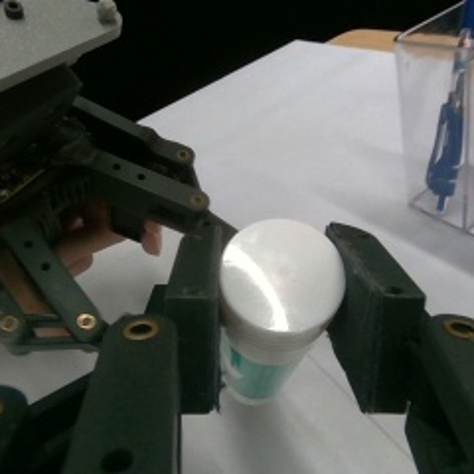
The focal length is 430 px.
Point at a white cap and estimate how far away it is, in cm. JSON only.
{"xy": [281, 271], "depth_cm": 9.1}
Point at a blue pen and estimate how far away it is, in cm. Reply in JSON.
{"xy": [445, 162], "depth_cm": 21.7}
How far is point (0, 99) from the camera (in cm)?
13.4
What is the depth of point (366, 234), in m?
0.102
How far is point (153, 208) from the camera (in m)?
0.172
